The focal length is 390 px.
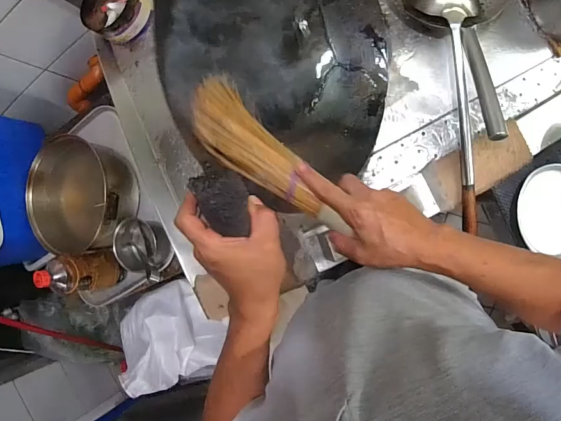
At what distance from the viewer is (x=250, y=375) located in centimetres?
41.2

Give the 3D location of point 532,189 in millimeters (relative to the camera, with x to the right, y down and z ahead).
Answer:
(431, -30, 572)

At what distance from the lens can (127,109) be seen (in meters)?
0.831

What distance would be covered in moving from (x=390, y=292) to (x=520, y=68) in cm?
58.0

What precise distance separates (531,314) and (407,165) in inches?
16.65

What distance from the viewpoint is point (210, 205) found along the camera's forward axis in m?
0.369

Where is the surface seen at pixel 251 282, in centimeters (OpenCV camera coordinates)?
(-2.9, 7.2, 38.9)

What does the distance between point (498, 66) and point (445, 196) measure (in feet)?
0.971

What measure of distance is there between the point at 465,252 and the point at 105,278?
0.746 meters

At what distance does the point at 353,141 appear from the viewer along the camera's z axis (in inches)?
24.87

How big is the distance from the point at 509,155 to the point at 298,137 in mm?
398

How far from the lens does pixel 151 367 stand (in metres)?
1.103

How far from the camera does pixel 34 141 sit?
1.055 m

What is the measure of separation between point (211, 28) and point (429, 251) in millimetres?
375

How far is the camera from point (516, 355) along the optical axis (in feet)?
0.723

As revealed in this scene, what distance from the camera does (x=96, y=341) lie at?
1.418 meters

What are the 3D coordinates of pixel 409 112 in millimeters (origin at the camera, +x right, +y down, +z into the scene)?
(248, -187, 714)

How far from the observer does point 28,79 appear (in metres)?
1.061
